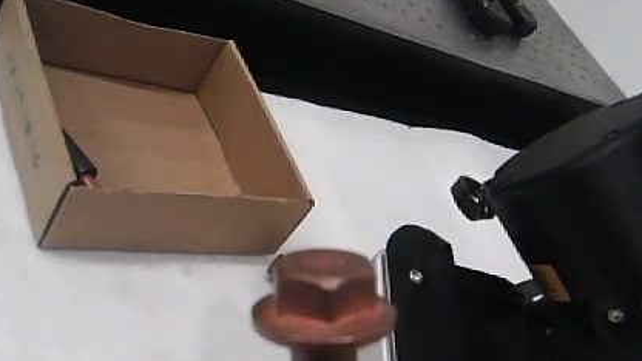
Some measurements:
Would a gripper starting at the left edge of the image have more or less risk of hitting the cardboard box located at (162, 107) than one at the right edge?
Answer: more
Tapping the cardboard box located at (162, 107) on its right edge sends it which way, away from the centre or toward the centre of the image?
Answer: away from the centre
